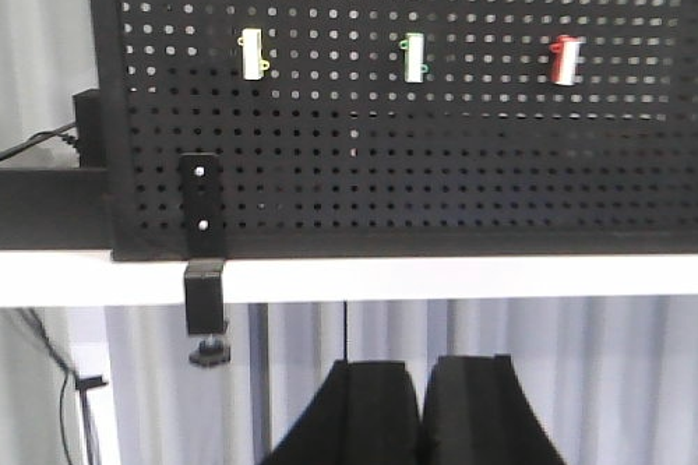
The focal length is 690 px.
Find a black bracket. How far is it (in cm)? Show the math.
Pixel: (201, 172)
Opposite edges: (200, 153), (209, 367)
Apparent size = sqrt((209 - 200)^2 + (367 - 153)^2) = 214 px
Physical size: about 18.2 cm
Depth = focal length * physical size / apparent size = 690 * 18.2 / 214 = 58.7 cm
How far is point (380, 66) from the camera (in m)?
0.576
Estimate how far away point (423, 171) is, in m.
0.607
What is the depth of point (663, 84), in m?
0.609
